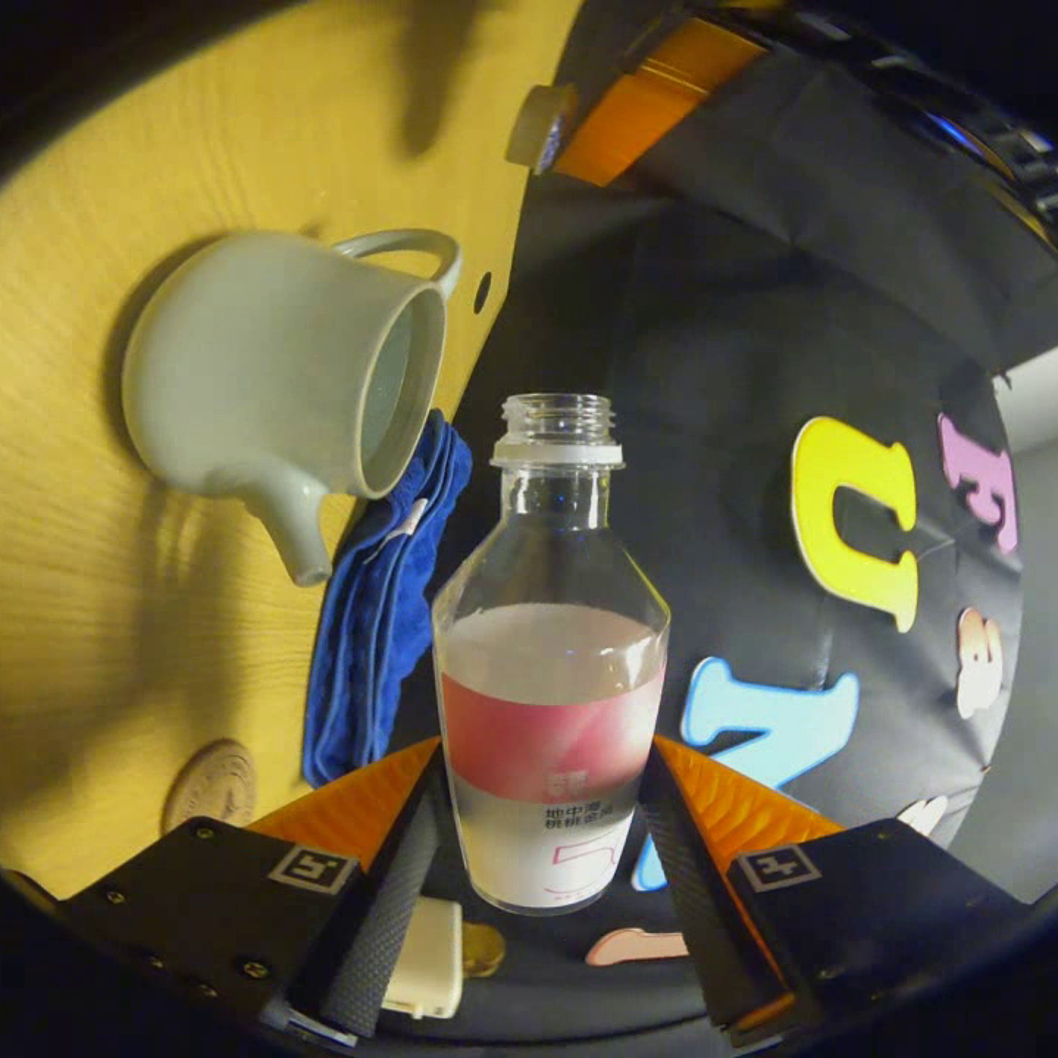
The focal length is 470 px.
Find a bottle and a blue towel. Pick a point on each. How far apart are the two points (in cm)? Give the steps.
Bottle: pixel (551, 614), depth ≈ 10.0 cm
Blue towel: pixel (375, 619), depth ≈ 17.4 cm
Offset across the image ≈ 7.0 cm
Depth offset = 17.4 − 10.0 = 7.4 cm
Total distance = √(offset across the image² + depth offset²) = √(7.0² + 7.4²) = 10.2 cm
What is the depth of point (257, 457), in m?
0.048
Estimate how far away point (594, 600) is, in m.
0.102
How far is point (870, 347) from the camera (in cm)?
52.1
